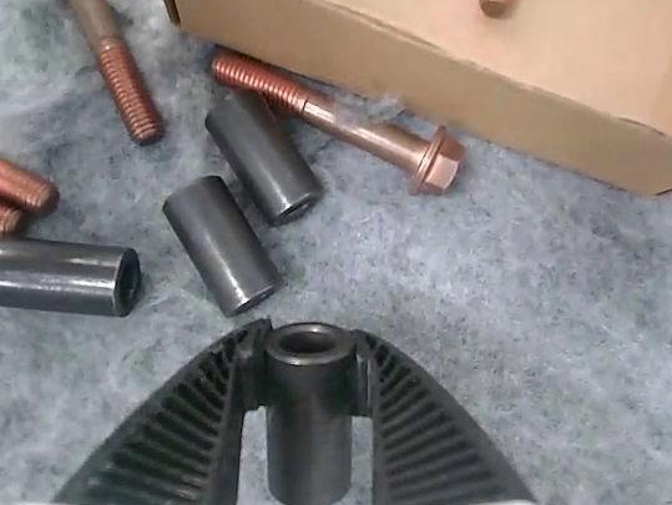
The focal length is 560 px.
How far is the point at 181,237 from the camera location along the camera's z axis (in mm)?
146

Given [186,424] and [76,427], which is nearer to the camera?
[186,424]

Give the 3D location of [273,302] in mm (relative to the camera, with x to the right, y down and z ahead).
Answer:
(-17, 14, 155)

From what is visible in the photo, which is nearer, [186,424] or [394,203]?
[186,424]

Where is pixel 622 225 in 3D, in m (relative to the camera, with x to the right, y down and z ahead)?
(0.085, -0.008, 0.167)

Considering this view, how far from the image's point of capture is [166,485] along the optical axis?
0.083 metres

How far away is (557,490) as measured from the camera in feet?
0.495

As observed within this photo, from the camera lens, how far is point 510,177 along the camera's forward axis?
0.167 metres

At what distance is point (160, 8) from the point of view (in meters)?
0.169

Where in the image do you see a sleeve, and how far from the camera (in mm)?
(306, 438), 117 mm

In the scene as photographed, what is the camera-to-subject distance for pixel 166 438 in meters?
0.092

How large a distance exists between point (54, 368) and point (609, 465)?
15.0 cm

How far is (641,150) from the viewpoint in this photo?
142 millimetres

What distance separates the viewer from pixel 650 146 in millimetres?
139

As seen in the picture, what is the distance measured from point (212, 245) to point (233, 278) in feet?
0.034

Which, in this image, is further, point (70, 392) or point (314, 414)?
point (70, 392)

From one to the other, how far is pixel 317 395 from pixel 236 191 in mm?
70

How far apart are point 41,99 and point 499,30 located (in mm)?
139
